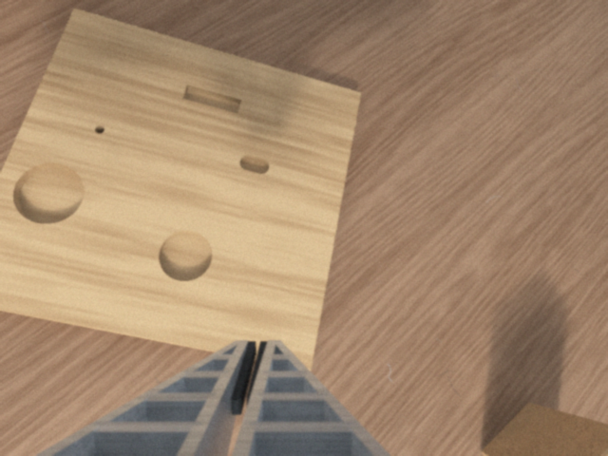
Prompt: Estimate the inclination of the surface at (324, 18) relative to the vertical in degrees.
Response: 90

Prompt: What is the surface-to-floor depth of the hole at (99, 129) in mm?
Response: 6

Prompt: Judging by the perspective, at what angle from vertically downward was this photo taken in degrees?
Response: 17

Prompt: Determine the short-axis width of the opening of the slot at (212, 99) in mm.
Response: 8

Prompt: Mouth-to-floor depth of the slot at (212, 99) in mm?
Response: 4

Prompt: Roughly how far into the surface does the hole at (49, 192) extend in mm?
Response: 5

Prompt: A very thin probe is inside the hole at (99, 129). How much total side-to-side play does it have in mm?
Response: 4

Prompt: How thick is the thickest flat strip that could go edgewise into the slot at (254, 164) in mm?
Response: 8

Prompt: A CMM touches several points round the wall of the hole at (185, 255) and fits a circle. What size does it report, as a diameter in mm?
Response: 23

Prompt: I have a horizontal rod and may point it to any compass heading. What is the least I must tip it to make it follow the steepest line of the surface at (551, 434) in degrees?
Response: 90

